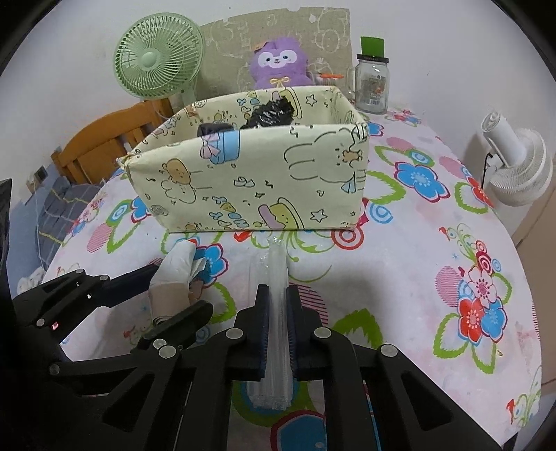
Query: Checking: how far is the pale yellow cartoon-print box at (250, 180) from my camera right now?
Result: 5.7 inches
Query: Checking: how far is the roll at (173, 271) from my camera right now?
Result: 5.6 inches
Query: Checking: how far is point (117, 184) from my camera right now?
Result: 13.1 inches
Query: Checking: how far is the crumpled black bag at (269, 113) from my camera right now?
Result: 6.0 inches
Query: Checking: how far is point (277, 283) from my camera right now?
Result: 5.4 inches
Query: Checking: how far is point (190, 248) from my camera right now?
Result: 6.7 inches
